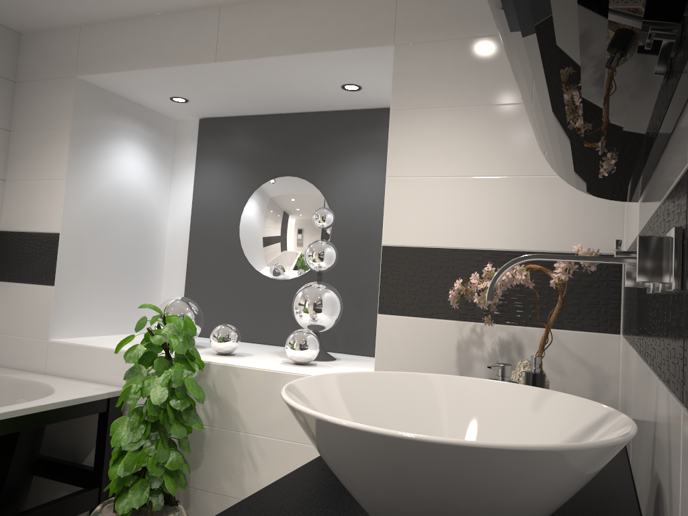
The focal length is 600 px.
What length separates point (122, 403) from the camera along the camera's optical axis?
2817 mm

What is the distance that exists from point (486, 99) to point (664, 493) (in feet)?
5.76

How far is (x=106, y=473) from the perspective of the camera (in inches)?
108

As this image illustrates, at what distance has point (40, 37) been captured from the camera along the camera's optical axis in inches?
130

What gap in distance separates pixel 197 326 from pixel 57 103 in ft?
4.68

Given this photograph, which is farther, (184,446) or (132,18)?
(132,18)

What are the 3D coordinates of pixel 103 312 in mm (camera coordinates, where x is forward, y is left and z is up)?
(3417, 1378, -423)

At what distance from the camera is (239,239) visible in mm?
3653

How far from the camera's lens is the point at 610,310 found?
2081 mm

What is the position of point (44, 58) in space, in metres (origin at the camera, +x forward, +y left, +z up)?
(3.29, 1.66, 0.99)

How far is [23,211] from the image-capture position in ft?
10.6

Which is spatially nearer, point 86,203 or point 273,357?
point 273,357

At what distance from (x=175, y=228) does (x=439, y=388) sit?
2971 millimetres

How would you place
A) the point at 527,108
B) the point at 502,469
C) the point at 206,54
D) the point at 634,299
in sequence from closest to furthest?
the point at 502,469 → the point at 527,108 → the point at 634,299 → the point at 206,54

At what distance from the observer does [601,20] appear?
1.79ft

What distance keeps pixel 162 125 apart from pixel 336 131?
119 cm

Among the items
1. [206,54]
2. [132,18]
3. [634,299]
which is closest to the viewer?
[634,299]

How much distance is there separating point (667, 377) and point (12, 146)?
3.46 m

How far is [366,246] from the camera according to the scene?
131 inches

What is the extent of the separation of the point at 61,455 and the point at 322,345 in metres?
1.43

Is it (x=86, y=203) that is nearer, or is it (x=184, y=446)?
(x=184, y=446)

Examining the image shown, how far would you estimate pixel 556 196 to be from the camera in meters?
2.18

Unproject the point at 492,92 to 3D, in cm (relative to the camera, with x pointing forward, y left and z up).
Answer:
(231, -58, 57)
